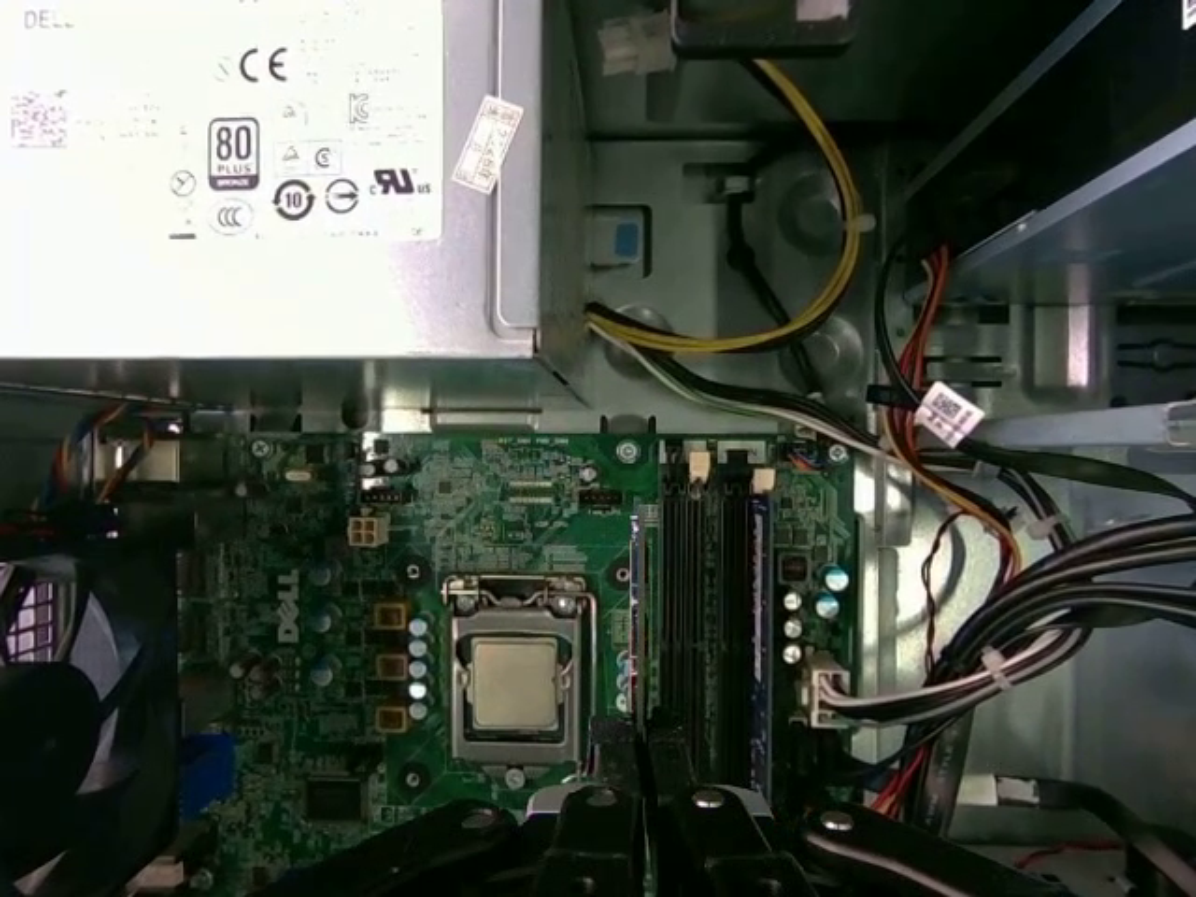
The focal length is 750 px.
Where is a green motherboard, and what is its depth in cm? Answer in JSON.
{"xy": [421, 612], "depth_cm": 26.3}
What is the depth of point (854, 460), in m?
0.260
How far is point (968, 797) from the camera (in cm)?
20.9
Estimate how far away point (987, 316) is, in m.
0.258
